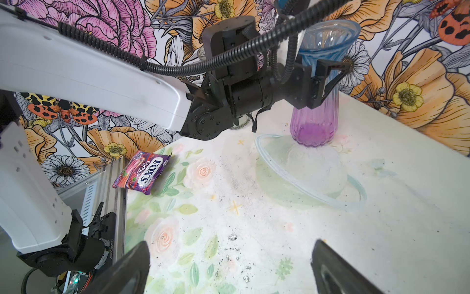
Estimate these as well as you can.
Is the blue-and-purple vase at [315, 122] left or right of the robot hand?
right
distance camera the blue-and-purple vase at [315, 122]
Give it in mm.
355
